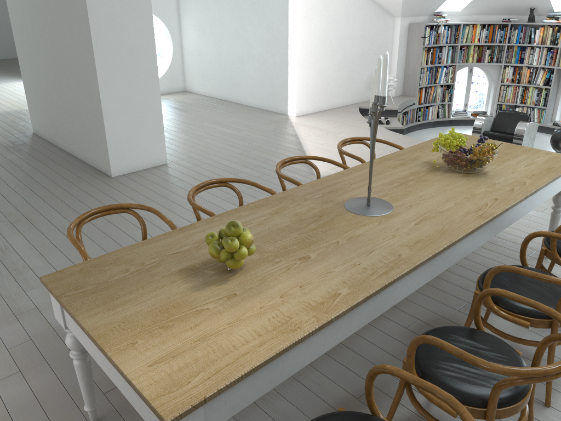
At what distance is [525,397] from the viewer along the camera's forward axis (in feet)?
6.08

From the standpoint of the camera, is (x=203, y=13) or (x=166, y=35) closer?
(x=203, y=13)

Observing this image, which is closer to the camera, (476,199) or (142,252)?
(142,252)

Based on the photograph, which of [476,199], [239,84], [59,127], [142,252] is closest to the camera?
[142,252]

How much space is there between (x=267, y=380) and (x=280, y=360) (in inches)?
3.1

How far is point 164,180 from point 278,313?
12.5ft

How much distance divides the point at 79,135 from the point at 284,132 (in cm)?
281

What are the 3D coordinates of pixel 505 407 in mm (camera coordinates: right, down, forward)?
(838, 788, 1808)

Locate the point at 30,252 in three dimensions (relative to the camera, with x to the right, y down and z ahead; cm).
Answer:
(-198, 45, 384)

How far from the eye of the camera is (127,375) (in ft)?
4.88

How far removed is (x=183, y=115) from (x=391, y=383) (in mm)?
6552

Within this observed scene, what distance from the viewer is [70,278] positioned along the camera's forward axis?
2.00 m

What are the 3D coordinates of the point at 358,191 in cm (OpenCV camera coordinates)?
(46, -3, 287)

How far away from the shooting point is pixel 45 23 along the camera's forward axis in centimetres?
569

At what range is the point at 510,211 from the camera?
2801 mm

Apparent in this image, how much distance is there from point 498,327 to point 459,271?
0.64 meters

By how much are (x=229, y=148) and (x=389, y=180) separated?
3681mm

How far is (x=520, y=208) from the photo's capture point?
9.51ft

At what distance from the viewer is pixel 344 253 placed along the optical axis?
218cm

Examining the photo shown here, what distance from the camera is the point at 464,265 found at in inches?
143

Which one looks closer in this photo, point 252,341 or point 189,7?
point 252,341

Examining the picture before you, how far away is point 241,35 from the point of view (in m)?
8.54

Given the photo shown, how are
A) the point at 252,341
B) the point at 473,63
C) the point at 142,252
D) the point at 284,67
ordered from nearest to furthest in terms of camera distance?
1. the point at 252,341
2. the point at 142,252
3. the point at 284,67
4. the point at 473,63
